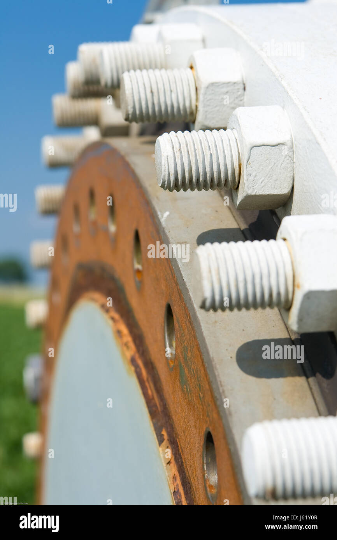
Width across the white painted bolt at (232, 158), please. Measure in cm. Close to 5 cm.
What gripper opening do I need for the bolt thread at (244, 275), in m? Around 0.03 m, I'd say.
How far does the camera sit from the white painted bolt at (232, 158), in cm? Depth: 46 cm.
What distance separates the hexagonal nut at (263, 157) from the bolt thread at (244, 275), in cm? About 7 cm apart.
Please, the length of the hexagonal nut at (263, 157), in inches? Roughly 2 in at its longest.
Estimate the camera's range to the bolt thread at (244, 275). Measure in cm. Roughly 41 cm.
